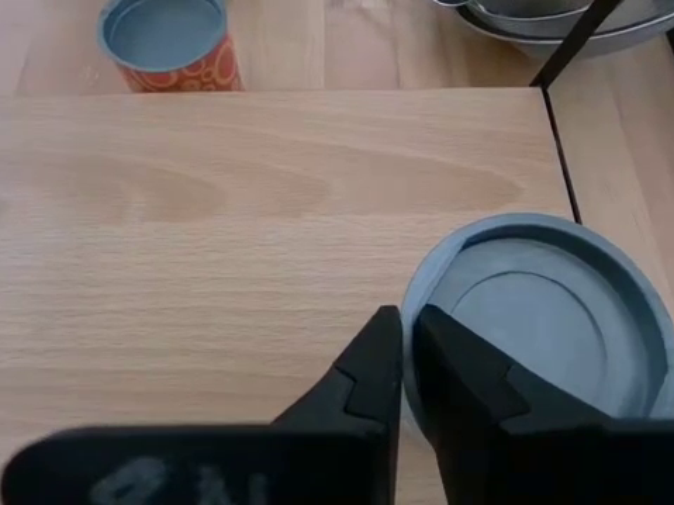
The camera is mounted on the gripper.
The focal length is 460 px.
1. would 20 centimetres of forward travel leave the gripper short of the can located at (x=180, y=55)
No.
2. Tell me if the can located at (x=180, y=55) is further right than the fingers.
No.
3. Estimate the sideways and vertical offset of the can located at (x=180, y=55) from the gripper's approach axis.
Left 10.6 centimetres, up 6.9 centimetres.
